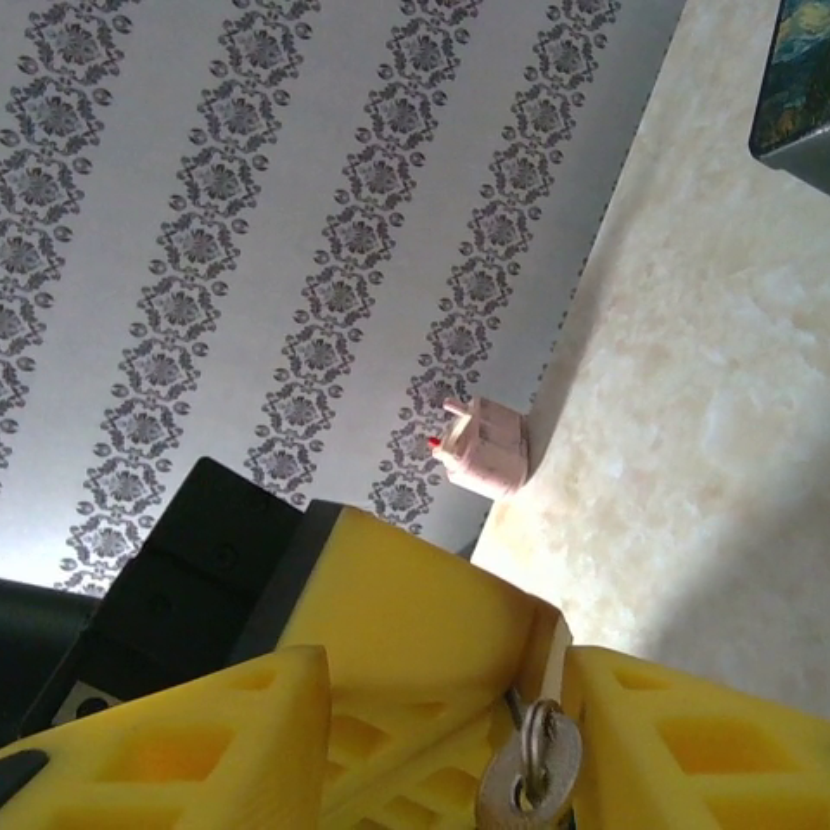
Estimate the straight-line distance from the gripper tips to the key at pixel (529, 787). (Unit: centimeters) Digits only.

2.0

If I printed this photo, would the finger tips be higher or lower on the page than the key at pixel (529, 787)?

higher

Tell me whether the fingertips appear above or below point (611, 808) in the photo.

above

